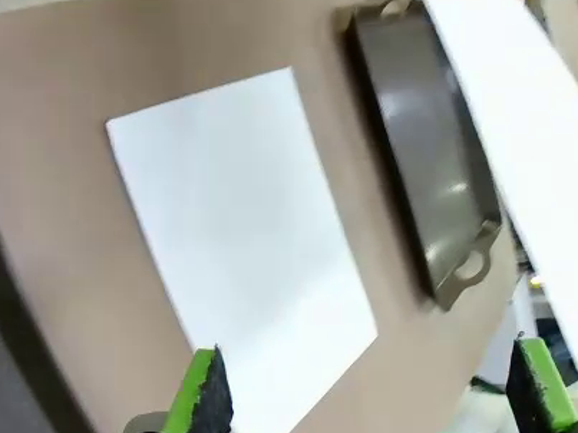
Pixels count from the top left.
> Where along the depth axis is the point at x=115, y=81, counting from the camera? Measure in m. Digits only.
0.35
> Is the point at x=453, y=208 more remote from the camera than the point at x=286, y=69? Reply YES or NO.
YES.
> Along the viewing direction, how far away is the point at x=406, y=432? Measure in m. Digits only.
0.58
